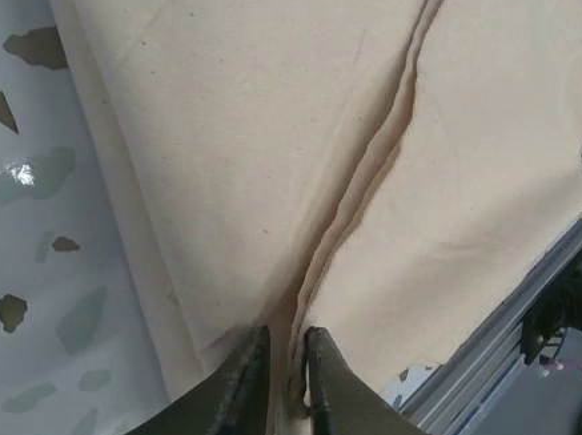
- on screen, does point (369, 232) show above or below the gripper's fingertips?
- above
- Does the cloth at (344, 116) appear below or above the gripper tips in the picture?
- above
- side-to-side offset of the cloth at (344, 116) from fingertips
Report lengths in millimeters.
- 16 millimeters to the right
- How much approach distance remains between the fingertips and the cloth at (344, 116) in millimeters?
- approximately 56 millimeters
